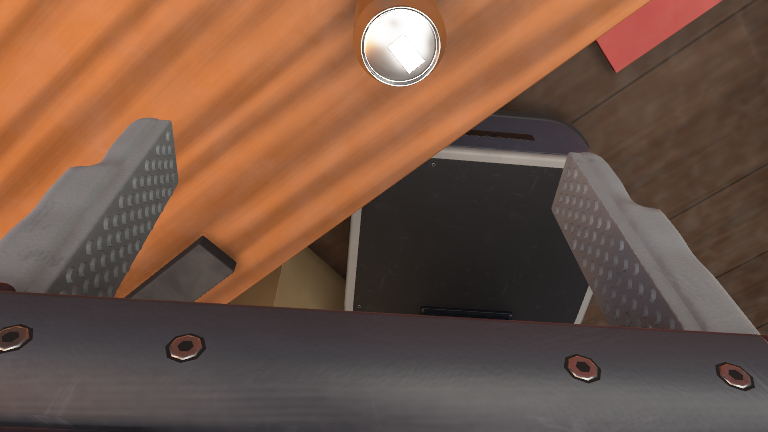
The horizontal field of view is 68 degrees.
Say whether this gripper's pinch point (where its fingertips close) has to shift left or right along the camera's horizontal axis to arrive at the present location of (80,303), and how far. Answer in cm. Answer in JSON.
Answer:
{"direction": "left", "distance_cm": 3.6}

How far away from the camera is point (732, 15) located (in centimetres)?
104.9

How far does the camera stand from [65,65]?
506 millimetres

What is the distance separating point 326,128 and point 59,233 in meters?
0.446

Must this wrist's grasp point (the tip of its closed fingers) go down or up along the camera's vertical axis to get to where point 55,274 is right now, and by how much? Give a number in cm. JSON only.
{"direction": "down", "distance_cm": 2.4}

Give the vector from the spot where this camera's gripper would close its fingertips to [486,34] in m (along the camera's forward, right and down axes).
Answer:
(0.333, 0.094, -0.145)

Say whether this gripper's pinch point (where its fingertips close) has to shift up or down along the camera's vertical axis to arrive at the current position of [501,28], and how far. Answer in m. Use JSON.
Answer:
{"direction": "up", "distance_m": 0.150}

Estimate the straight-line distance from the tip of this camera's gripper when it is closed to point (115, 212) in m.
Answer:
0.070

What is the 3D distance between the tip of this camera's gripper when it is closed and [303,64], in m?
0.373

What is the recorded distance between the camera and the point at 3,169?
56.3 cm

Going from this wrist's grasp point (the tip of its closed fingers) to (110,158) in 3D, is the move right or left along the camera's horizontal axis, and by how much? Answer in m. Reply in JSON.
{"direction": "left", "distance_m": 0.061}

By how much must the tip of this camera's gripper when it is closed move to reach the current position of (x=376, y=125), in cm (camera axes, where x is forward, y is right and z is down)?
(37.9, -0.4, -7.3)

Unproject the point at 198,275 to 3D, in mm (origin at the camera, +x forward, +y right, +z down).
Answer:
(618, -203, 65)

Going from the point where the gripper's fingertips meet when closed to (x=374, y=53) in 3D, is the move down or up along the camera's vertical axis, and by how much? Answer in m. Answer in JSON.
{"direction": "up", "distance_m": 0.094}

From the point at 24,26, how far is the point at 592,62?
0.947 m

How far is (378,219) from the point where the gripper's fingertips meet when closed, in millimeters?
823

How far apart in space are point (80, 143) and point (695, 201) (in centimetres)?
123.4

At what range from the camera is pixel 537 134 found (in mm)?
1005

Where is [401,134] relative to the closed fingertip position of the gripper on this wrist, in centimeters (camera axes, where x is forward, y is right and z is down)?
(38.5, 2.0, -6.5)

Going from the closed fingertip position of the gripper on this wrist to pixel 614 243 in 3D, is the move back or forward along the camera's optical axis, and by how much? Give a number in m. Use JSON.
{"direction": "back", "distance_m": 0.033}
